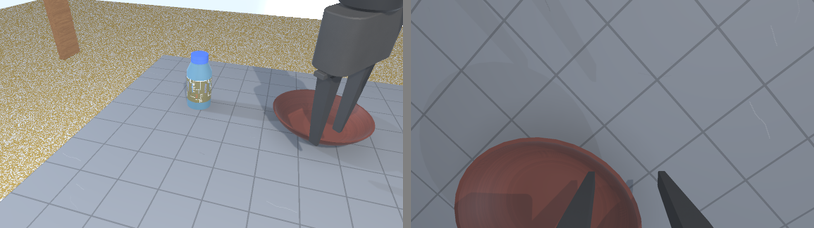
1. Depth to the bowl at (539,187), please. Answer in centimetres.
Approx. 22.3 cm
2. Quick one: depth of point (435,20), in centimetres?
Approx. 19.6 cm
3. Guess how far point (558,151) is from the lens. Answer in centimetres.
Approx. 20.2 cm
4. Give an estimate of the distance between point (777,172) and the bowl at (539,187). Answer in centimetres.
Approx. 20.3 cm
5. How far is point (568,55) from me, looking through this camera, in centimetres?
Approx. 19.4 cm
